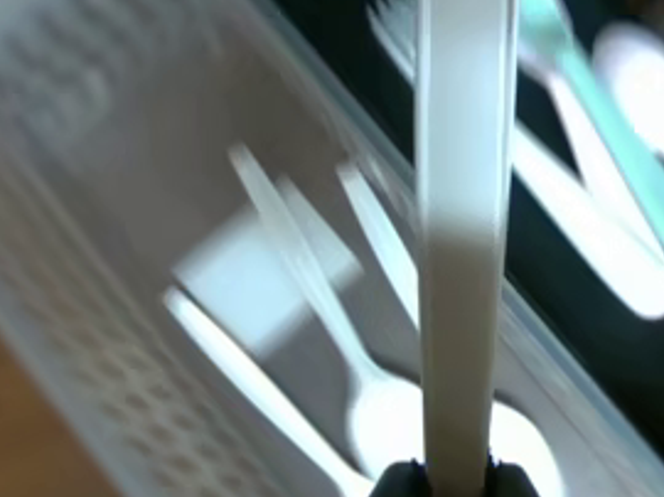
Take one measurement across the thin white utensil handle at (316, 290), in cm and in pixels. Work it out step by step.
Real size ≈ 11.0 cm
Edge pixels: (237, 148), (368, 382)
Size in pixels = √((368 - 237)² + (382 - 148)²) = 268 px
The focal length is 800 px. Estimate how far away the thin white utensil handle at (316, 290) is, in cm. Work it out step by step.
Depth = focal length × real size / size in pixels = 800 × 11.0 / 268 = 32.8 cm
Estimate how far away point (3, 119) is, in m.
0.302
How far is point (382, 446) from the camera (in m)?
0.319
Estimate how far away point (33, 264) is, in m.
0.290
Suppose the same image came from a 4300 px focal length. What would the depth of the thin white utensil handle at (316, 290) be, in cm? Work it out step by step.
Depth = focal length × real size / size in pixels = 4300 × 11.0 / 268 = 176.5 cm
